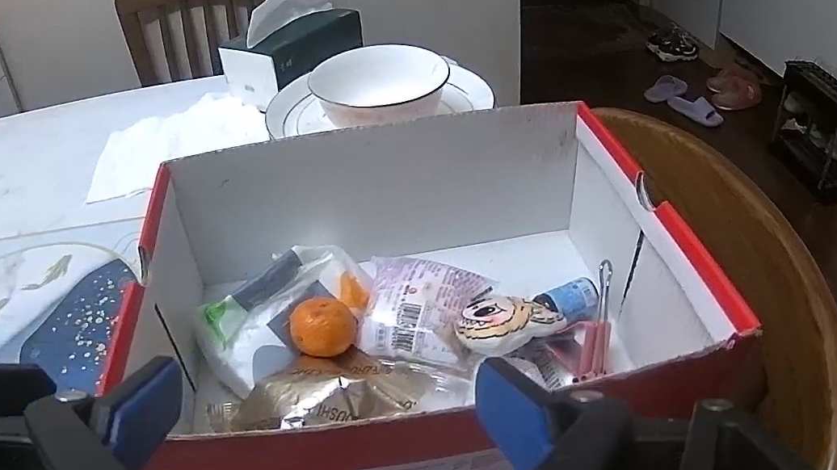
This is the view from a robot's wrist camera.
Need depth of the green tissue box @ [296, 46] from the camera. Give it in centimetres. 61.4 centimetres
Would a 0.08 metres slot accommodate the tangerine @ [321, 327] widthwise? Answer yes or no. yes
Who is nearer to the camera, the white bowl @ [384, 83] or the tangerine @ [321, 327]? the tangerine
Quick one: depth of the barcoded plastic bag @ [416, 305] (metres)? 0.327 metres
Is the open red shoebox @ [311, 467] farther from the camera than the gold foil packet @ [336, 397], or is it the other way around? the gold foil packet
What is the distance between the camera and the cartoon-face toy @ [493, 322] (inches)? 11.6 inches
